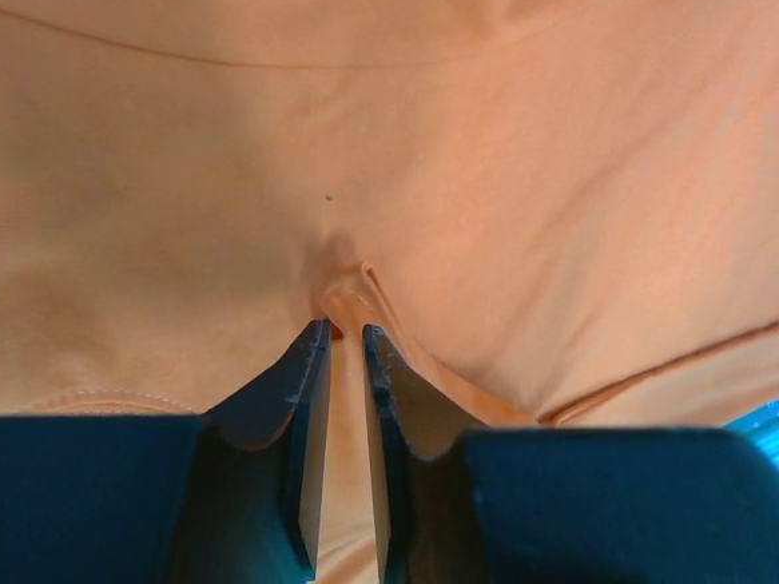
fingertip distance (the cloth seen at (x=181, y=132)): 7.0 cm
